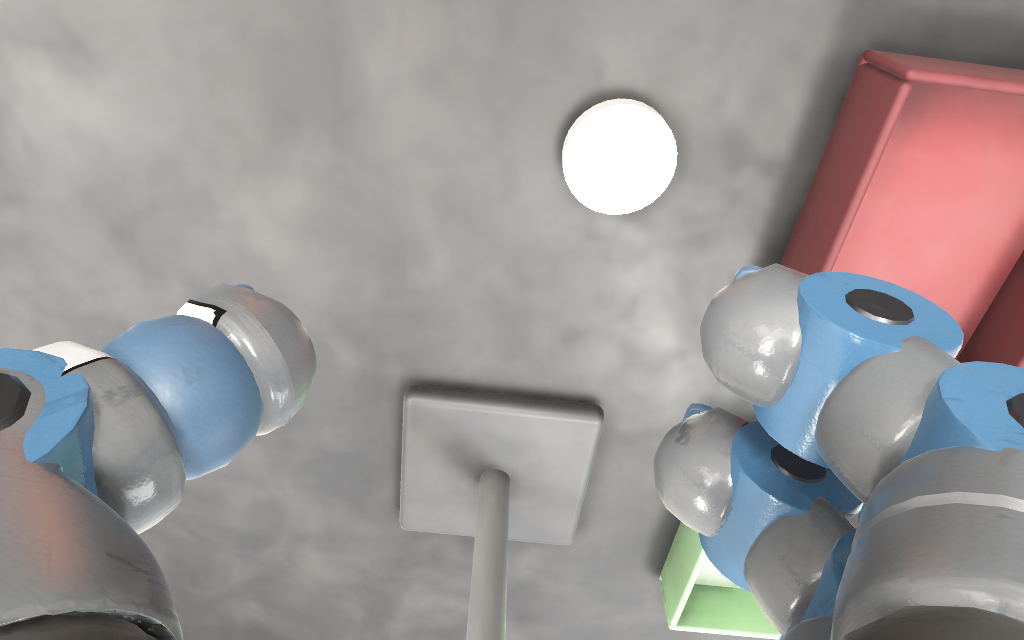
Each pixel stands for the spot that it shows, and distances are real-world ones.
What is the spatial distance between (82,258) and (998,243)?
39.5 centimetres

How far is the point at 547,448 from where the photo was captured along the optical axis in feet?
1.069

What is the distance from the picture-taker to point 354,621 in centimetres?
43.3

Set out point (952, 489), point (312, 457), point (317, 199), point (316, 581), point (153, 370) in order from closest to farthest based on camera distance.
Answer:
point (952, 489) < point (153, 370) < point (317, 199) < point (312, 457) < point (316, 581)

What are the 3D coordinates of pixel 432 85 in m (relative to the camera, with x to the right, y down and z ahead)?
(-0.030, -0.089, 0.244)

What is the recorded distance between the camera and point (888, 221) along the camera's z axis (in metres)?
0.264

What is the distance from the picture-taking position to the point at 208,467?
91 millimetres

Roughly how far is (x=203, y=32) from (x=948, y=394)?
0.257m

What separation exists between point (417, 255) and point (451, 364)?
0.199 ft

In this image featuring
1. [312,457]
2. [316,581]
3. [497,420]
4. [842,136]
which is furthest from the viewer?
[316,581]

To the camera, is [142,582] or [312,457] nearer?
[142,582]

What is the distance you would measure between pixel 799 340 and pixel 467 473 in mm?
267

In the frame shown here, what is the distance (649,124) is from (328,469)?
0.246m

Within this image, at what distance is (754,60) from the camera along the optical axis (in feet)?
0.776

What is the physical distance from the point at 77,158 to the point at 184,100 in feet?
0.182

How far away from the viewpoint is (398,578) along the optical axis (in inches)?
16.00

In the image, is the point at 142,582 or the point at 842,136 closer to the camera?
the point at 142,582

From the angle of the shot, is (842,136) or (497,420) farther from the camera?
(497,420)

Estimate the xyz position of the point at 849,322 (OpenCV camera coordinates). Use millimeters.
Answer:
(44, 0, 84)

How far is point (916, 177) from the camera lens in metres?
0.254

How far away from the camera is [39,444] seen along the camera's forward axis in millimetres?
68

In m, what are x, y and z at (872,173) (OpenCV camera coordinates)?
(0.125, -0.051, 0.223)

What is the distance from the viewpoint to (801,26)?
23.0cm
